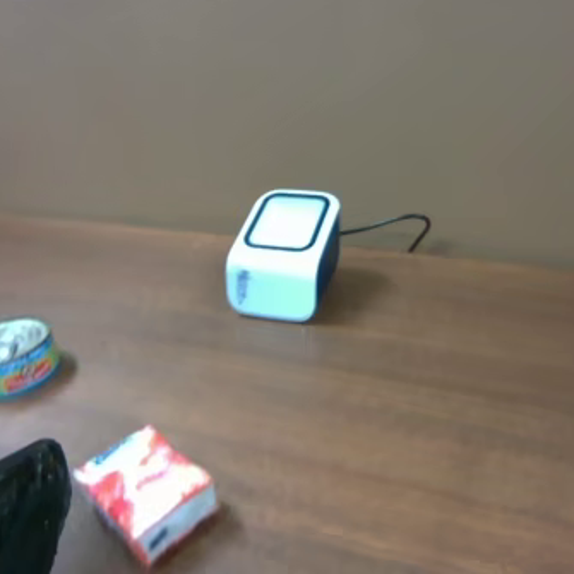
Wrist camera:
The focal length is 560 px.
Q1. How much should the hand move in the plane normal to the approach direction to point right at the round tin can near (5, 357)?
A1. Left 26.2 cm, down 17.5 cm

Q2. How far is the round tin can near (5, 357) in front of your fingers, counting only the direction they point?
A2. ~28.9 cm

